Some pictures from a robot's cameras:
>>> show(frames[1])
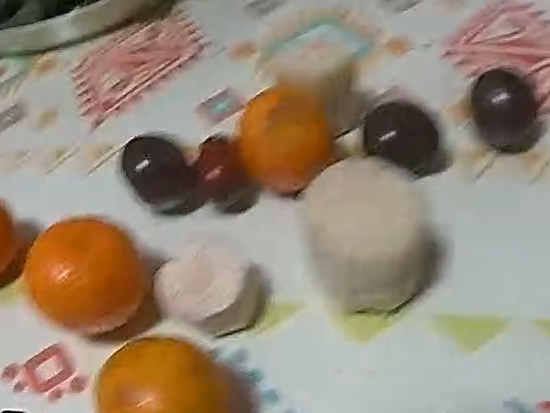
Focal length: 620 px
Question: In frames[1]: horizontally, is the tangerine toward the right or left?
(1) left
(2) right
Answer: 1

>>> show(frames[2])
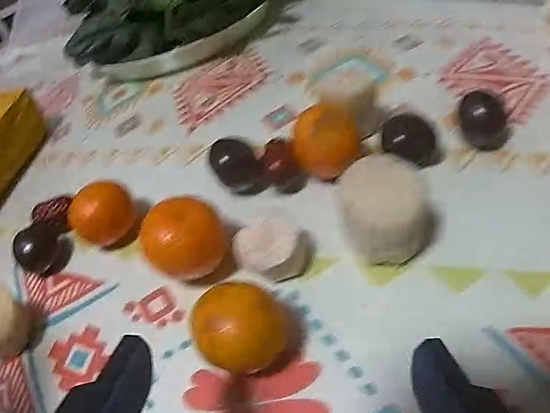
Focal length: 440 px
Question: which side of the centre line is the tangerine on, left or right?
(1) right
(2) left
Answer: 2

